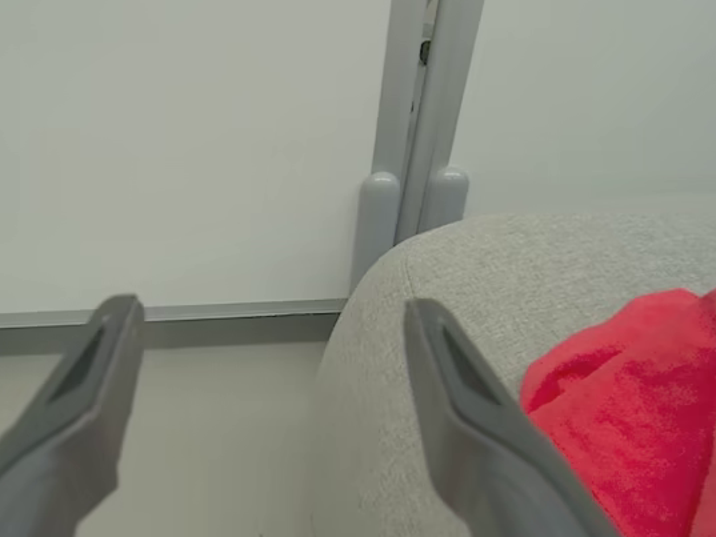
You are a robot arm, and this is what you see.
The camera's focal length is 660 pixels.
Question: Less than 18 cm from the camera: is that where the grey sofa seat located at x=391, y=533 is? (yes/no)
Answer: No.

